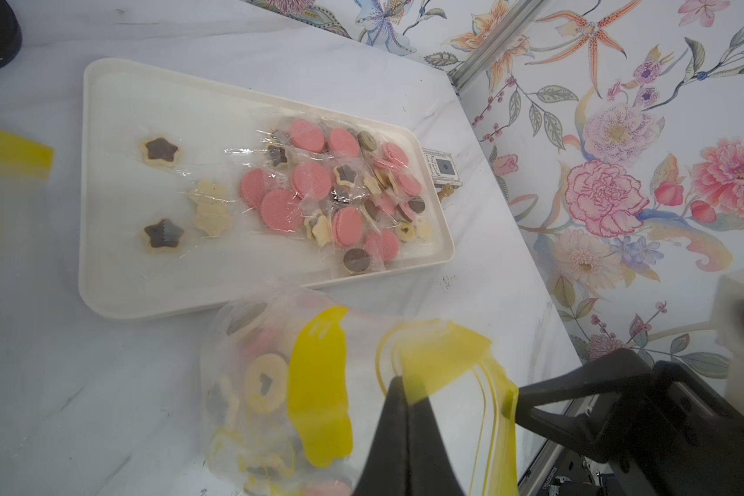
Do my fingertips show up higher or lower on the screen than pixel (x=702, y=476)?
In the image, the fingertips appear higher than pixel (x=702, y=476).
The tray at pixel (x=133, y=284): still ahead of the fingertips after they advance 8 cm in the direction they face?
yes
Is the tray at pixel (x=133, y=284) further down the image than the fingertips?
No.
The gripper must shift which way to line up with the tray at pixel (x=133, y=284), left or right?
Easy: left.
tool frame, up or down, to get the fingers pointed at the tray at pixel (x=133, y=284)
The gripper should go down.
